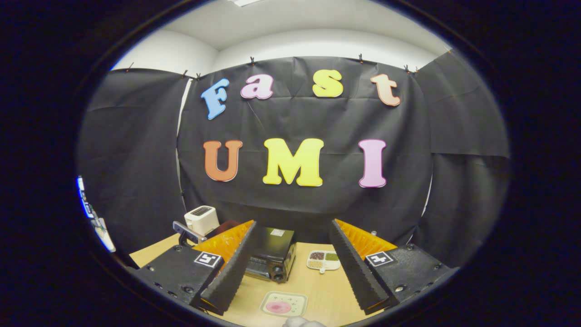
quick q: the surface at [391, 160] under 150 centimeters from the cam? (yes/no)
Yes.
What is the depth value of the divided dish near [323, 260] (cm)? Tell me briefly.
Roughly 55.6 centimeters.
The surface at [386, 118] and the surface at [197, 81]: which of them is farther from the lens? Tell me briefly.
The surface at [197, 81] is farther.
